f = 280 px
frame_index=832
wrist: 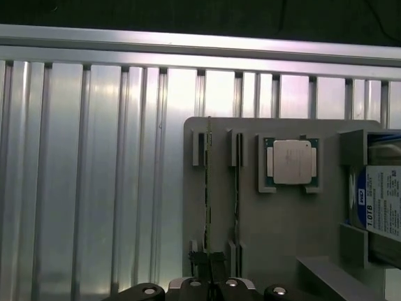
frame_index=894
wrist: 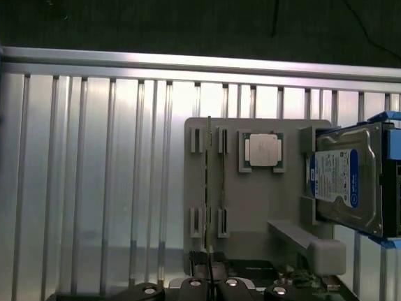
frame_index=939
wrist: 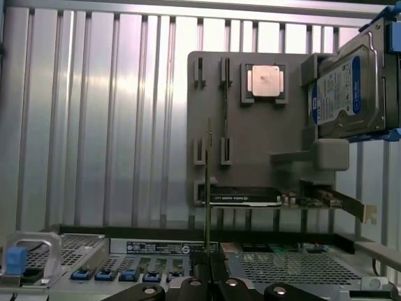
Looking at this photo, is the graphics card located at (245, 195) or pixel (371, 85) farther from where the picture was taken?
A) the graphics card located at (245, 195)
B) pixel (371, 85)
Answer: A
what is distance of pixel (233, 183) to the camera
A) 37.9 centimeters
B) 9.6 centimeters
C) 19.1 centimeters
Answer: A
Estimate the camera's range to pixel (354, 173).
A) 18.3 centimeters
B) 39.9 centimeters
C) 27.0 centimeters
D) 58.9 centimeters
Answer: B
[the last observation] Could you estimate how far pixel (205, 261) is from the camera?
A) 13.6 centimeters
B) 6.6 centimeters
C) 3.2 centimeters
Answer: A
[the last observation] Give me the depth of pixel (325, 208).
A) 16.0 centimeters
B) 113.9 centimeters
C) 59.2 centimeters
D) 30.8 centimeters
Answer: D
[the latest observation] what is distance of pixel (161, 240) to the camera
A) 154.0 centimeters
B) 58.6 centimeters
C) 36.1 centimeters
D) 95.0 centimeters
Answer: C
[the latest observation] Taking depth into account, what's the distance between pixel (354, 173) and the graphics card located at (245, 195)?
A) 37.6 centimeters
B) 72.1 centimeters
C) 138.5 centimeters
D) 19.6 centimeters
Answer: D
